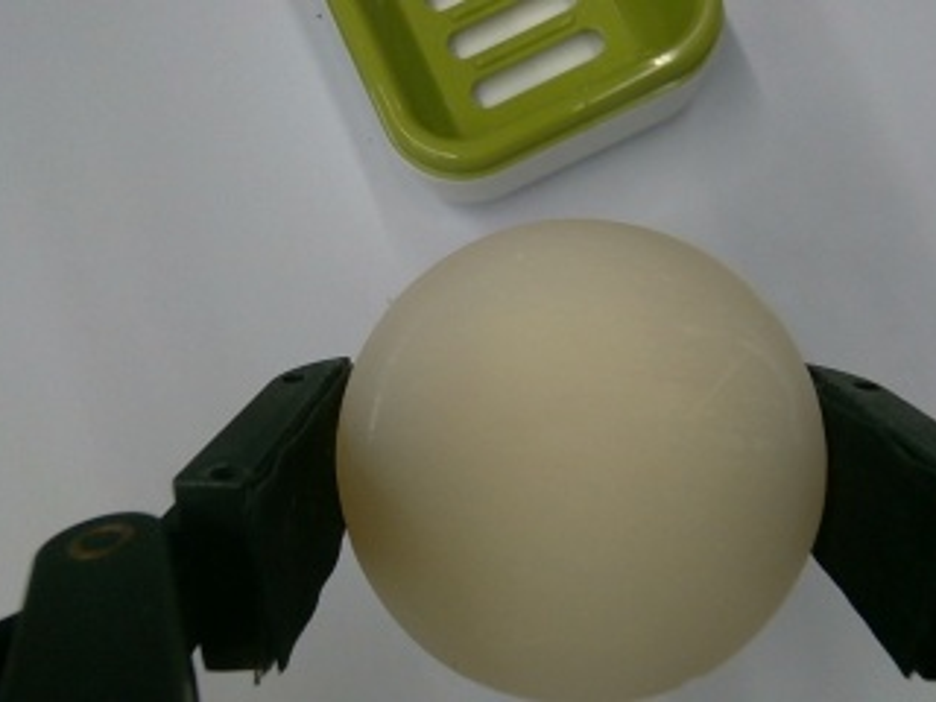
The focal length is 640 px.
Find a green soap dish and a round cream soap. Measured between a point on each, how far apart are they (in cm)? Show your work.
Green soap dish: pixel (513, 83), depth ~ 18.9 cm
Round cream soap: pixel (580, 437), depth ~ 7.5 cm
Offset across the image ~ 9.0 cm
Depth offset = 18.9 - 7.5 = 11.4 cm
Straight-line distance = sqrt(offset across the image**2 + depth offset**2) = sqrt(9.0**2 + 11.4**2) = 14.5 cm
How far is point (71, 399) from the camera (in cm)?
20.1
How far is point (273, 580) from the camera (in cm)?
6.9
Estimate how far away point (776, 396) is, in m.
0.078
